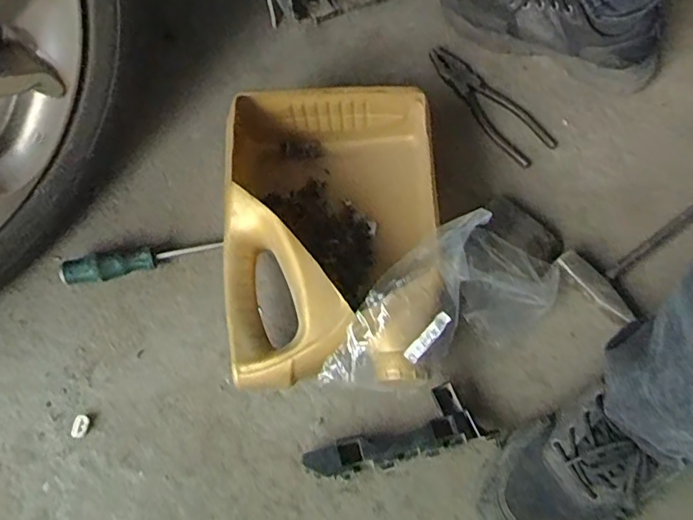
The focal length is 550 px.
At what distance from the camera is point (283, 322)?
0.566 meters

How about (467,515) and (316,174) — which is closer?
(467,515)

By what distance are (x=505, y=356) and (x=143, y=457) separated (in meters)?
0.370

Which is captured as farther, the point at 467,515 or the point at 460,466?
the point at 460,466

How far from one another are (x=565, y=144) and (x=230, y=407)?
472 mm

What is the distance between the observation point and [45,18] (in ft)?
1.522

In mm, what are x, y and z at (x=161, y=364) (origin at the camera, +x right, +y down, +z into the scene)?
(-191, 108, 568)

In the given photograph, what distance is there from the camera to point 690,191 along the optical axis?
1.982 ft

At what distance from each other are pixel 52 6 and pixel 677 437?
537mm

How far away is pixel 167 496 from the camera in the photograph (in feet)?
1.707

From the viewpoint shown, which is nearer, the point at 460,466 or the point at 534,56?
the point at 460,466

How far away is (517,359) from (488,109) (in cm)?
29.9

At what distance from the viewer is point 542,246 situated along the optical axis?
565 millimetres

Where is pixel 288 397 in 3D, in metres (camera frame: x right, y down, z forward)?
(-0.058, 0.138, 0.551)

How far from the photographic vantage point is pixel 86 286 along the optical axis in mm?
593

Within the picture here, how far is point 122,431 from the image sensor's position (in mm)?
547

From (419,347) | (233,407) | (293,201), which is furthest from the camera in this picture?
(293,201)

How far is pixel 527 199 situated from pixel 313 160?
24.3cm

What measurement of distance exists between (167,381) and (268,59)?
0.396m

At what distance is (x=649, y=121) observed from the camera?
64.7 centimetres

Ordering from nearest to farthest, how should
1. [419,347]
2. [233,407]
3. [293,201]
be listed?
[419,347]
[233,407]
[293,201]

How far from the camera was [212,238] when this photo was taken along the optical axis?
60.1 centimetres

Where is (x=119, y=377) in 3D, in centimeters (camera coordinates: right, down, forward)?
(-23.3, 12.0, 56.5)
